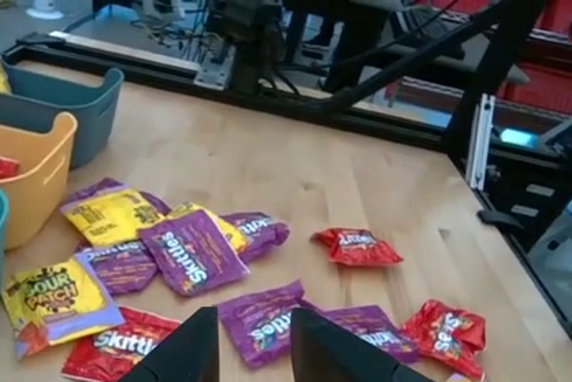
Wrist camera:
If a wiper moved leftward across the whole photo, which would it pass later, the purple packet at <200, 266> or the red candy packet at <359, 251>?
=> the purple packet
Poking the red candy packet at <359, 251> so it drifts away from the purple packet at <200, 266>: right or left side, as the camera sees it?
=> left
